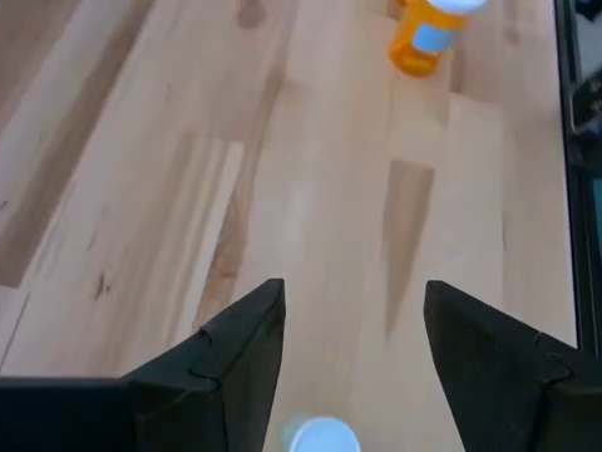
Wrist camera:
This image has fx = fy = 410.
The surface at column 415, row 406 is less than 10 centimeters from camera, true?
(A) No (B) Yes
A

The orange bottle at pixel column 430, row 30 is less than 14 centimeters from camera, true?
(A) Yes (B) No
B

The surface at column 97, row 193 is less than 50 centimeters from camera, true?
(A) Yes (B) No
A

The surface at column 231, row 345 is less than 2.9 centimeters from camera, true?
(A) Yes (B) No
B

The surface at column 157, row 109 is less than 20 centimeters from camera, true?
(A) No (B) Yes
A

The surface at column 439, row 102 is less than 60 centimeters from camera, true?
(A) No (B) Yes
B

